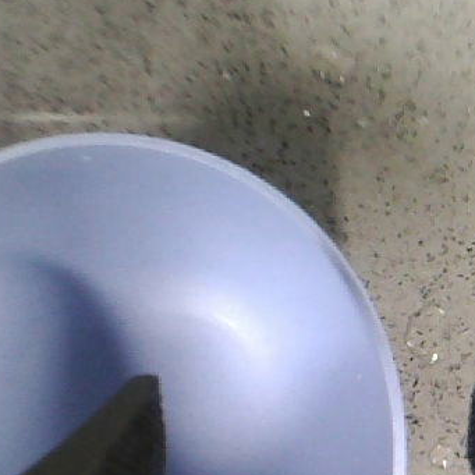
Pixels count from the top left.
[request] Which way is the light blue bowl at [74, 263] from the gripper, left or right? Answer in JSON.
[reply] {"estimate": "left"}
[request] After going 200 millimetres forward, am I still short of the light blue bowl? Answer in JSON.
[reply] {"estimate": false}
